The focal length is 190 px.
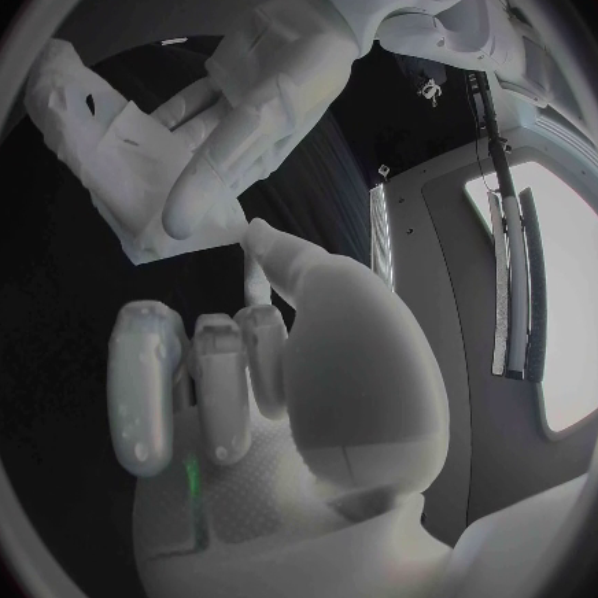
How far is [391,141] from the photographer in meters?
2.019

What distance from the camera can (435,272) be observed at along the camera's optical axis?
4.445ft

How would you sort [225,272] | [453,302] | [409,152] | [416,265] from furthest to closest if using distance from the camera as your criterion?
1. [409,152]
2. [416,265]
3. [453,302]
4. [225,272]

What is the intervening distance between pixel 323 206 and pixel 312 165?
0.888ft

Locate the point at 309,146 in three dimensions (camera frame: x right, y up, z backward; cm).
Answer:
(8.6, 94.2, -123.4)

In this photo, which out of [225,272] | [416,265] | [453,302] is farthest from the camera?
[416,265]

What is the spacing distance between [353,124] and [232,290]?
102.24 inches

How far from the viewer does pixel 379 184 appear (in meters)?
2.473

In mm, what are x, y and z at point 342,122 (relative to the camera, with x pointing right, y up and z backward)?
(617, 1959, -2084)

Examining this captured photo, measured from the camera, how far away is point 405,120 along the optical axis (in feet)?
5.768

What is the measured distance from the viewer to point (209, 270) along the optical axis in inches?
20.32

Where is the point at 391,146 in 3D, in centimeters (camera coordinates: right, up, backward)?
(130.4, 169.9, -205.4)

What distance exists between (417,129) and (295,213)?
7.501ft

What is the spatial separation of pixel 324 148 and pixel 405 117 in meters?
1.443

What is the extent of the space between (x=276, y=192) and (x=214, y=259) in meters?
0.484

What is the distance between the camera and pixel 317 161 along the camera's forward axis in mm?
1300

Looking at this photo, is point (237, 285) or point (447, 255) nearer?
point (237, 285)

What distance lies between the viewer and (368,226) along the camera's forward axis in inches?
83.56

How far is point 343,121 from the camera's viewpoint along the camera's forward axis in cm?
206.5

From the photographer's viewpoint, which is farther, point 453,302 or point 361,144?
point 361,144

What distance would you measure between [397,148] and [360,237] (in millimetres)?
1421

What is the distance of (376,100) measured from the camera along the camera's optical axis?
5.731 feet

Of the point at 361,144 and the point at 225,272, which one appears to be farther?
the point at 361,144
